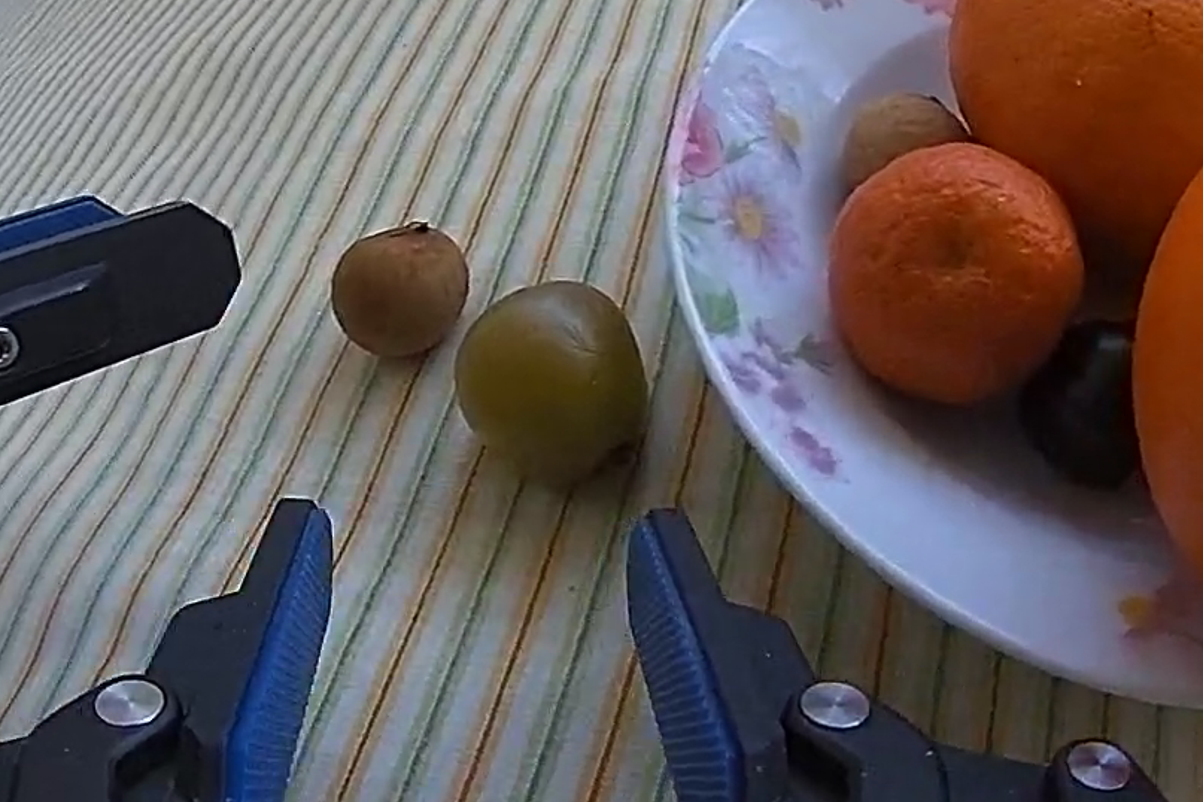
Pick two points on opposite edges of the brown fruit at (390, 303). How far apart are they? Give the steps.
Physical size ≈ 2.7 cm
Edge pixels: (362, 349), (436, 229)
Size in the image = sqrt((436 - 362)^2 + (349 - 229)^2) = 141 px
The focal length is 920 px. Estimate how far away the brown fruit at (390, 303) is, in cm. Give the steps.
Distance from the camera = focal length * physical size / size in the image = 920 * 2.7 / 141 = 17.6 cm
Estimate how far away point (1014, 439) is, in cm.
12.1
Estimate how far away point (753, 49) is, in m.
0.166
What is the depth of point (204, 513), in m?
0.173
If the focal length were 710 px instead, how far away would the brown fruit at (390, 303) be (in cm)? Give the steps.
Distance from the camera = focal length * physical size / size in the image = 710 * 2.7 / 141 = 13.6 cm
